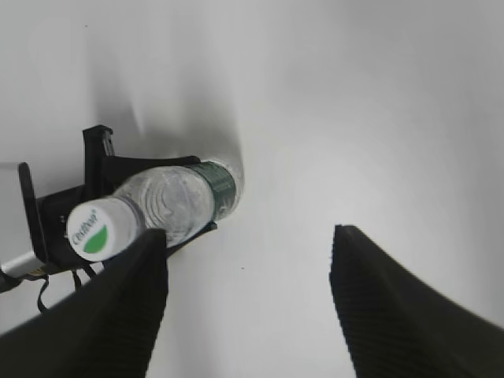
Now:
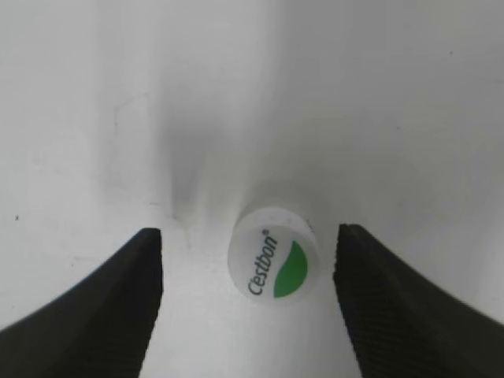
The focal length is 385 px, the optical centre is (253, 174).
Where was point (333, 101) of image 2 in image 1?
out of view
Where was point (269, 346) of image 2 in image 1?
out of view
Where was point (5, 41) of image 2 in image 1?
[422, 56]
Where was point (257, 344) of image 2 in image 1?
out of view
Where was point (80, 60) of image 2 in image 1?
[457, 57]
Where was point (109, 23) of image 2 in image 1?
[471, 40]
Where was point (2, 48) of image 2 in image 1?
[420, 59]
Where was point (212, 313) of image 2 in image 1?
out of view
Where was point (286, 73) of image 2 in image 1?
out of view
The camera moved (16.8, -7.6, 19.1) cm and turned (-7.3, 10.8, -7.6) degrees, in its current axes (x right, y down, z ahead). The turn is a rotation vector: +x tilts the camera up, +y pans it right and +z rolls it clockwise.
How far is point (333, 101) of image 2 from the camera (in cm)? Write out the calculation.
Same point in image 1: out of view, so can't triangulate
Depth by eye ~ 11.9 cm
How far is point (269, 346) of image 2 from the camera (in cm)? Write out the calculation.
Same point in image 1: out of view, so can't triangulate
Depth by eye ~ 14.4 cm
